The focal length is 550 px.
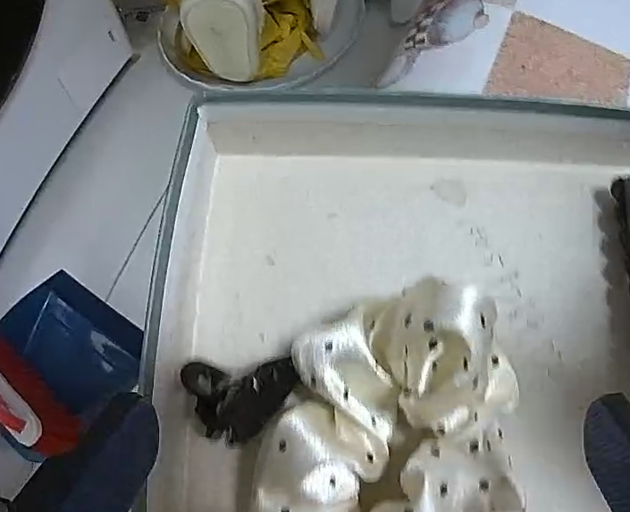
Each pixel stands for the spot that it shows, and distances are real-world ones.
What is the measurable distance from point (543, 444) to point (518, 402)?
0.017m

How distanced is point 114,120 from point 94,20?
0.190m

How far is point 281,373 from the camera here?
16.1 cm

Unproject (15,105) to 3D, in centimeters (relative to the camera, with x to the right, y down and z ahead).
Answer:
(-45.2, -21.8, 71.6)

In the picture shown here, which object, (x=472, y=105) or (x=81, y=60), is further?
(x=81, y=60)

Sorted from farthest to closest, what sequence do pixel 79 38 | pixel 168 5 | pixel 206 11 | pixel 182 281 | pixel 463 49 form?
pixel 168 5 > pixel 79 38 > pixel 206 11 > pixel 463 49 > pixel 182 281

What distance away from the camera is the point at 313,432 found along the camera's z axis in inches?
5.66

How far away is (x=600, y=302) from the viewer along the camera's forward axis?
178 mm

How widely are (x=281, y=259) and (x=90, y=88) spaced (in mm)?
829

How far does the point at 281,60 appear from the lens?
92.3cm

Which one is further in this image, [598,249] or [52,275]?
[52,275]

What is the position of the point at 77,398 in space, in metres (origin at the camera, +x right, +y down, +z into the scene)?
(-0.350, 0.206, 0.735)

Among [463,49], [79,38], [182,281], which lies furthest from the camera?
[79,38]

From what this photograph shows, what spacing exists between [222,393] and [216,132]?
0.305 ft

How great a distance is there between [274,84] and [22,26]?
448mm

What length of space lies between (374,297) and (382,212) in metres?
0.032

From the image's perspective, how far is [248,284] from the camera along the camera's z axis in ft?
0.626

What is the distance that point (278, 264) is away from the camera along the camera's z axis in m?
0.193

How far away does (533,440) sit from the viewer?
16.2 cm

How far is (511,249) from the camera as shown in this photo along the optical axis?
0.616 feet

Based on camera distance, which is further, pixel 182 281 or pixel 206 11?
pixel 206 11

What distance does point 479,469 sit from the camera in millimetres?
127

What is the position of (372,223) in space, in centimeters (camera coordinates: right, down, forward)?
(2.0, -1.1, 19.6)
